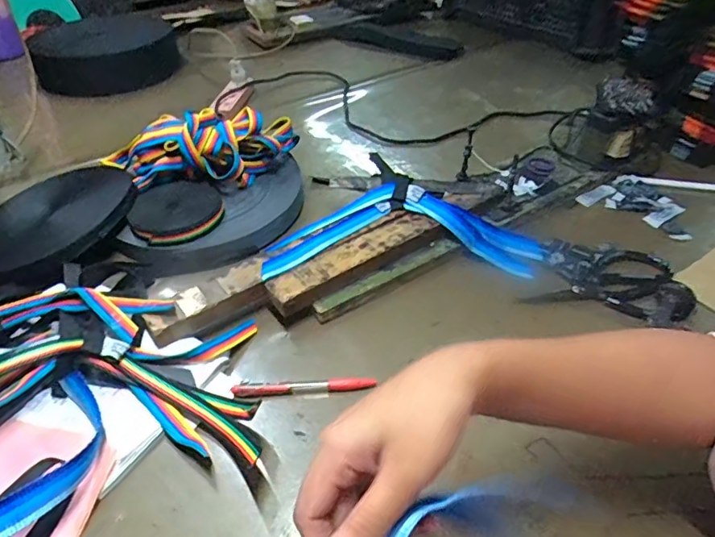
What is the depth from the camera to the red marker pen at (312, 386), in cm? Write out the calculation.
Edge pixels: (231, 391), (376, 382)
Actual size across the line of sight ≈ 13.5 cm
Size in pixels = sqrt((376 - 231)^2 + (391 - 382)^2) = 145 px
Focal length ≈ 500 px
Distance from the camera = focal length * actual size / size in pixels = 500 * 13.5 / 145 = 46.6 cm
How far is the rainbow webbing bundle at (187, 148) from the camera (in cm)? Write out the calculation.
Edge pixels: (102, 158), (290, 151)
Actual size across the line of sight ≈ 25.3 cm
Size in pixels = sqrt((290 - 102)^2 + (158 - 151)^2) = 188 px
Distance from the camera = focal length * actual size / size in pixels = 500 * 25.3 / 188 = 67.3 cm
